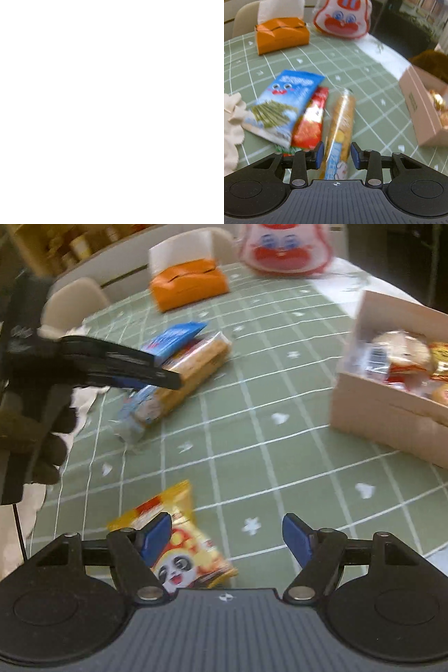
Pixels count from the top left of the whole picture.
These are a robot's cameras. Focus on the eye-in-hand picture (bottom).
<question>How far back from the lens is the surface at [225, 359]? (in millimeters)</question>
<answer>320 millimeters</answer>
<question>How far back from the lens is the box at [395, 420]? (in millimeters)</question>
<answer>174 millimeters</answer>
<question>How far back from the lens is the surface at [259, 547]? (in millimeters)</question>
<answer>187 millimeters</answer>
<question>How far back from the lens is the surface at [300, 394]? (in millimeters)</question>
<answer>261 millimeters</answer>
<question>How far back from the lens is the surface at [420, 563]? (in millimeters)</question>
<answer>60 millimeters</answer>
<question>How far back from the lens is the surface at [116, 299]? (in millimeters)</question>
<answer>1117 millimeters</answer>
